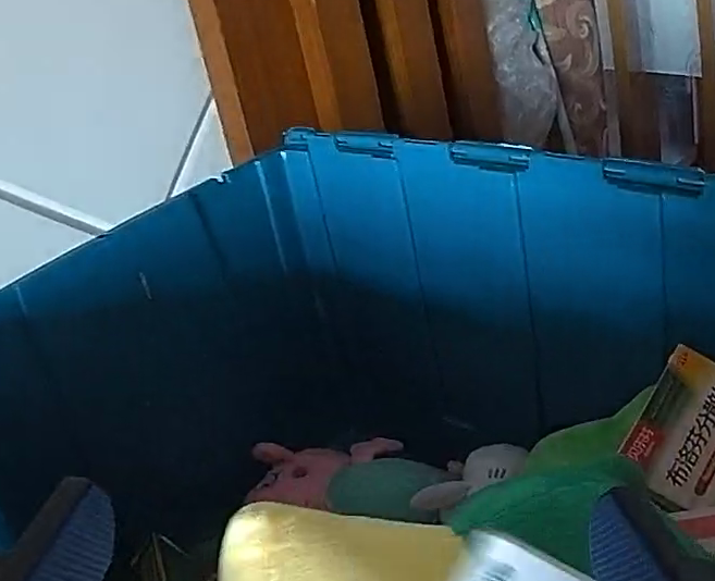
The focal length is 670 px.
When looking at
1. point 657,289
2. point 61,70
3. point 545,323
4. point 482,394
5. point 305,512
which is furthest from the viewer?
point 61,70

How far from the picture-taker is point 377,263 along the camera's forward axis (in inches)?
21.03

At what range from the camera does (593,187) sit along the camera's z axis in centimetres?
37.2

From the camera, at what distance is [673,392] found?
0.333 metres

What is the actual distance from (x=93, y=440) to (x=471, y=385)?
0.296 metres

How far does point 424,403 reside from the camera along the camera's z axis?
1.835ft

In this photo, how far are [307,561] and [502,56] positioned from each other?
1029mm

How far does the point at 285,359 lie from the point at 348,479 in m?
0.141

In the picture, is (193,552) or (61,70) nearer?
(193,552)

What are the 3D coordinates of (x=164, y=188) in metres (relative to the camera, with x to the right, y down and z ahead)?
(-0.255, -0.136, 0.856)

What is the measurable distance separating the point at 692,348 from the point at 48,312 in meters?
0.427

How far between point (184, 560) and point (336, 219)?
12.01 inches

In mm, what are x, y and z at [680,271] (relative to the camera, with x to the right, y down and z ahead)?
(183, -12, 349)

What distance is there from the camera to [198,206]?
0.519 meters

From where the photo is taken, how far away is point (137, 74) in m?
0.786

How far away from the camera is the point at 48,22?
0.690m

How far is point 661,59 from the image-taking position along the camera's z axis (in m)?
1.259

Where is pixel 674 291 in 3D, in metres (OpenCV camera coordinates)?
(0.183, -0.001, 0.357)

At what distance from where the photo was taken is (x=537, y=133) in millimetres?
1124

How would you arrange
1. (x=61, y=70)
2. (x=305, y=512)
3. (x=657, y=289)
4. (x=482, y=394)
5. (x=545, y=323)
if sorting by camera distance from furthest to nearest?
(x=61, y=70), (x=482, y=394), (x=545, y=323), (x=657, y=289), (x=305, y=512)

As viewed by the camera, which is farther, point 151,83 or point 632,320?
point 151,83

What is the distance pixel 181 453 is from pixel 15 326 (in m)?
0.176

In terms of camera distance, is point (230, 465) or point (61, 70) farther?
point (61, 70)
